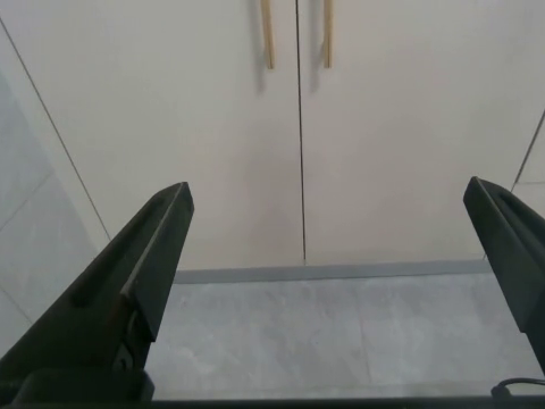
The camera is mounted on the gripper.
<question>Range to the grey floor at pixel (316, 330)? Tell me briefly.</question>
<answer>The estimated depth of the grey floor at pixel (316, 330) from the camera is 83.3 cm.</answer>
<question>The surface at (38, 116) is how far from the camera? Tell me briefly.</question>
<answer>The distance from the camera to the surface at (38, 116) is 62.2 cm.</answer>
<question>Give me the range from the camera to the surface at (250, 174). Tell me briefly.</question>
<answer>From where the picture was taken, the surface at (250, 174) is about 68.1 cm away.</answer>
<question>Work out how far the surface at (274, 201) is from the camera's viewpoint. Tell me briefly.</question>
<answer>The surface at (274, 201) is at a depth of 72.1 cm.</answer>
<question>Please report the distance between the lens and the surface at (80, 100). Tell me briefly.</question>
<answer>The surface at (80, 100) has a depth from the camera of 60.3 cm.</answer>
